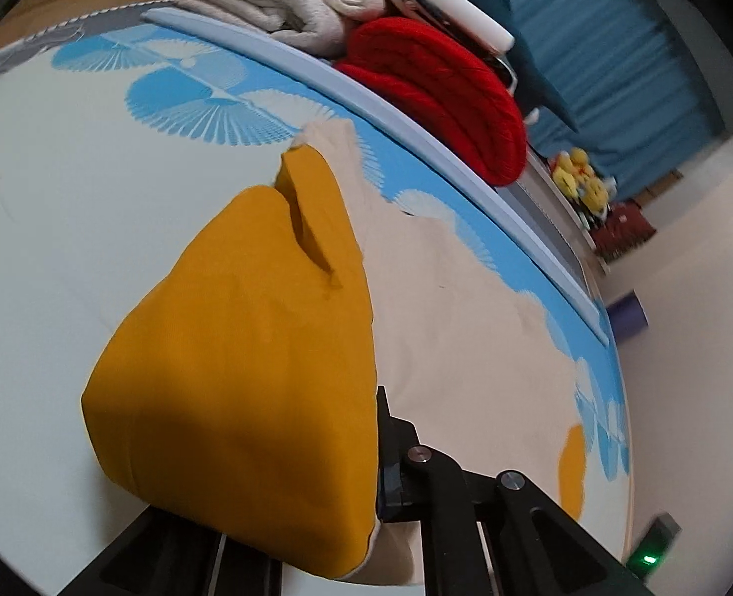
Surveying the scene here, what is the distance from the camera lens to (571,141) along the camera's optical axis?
4.781ft

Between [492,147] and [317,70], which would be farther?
[492,147]

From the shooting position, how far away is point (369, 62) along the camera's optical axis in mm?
591

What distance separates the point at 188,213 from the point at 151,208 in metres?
0.038

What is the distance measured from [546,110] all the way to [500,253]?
157.2cm

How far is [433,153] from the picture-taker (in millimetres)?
633

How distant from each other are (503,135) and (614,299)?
1166 mm

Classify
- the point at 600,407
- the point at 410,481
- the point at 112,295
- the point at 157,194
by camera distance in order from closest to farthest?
the point at 410,481 < the point at 112,295 < the point at 157,194 < the point at 600,407

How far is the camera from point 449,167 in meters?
0.652

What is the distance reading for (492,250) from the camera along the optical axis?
593 millimetres

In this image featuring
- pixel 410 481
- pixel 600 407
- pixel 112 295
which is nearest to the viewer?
pixel 410 481

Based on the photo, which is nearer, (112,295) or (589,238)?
(112,295)

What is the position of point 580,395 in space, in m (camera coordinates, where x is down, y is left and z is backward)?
(0.230, -0.531, -0.589)

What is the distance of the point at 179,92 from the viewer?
0.988ft

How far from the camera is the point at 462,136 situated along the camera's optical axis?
2.268 ft

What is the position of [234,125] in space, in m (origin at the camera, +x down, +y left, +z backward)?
(-0.231, 0.170, -0.332)

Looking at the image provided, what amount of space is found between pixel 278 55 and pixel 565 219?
1.366 m

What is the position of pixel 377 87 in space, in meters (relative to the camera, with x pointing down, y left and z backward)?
(-0.519, -0.033, -0.625)

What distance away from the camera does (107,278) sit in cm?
17.1

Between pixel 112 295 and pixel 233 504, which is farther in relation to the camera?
pixel 112 295

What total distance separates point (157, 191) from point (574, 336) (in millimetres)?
969

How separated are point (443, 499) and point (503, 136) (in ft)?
2.656

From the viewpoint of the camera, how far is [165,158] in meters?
0.247
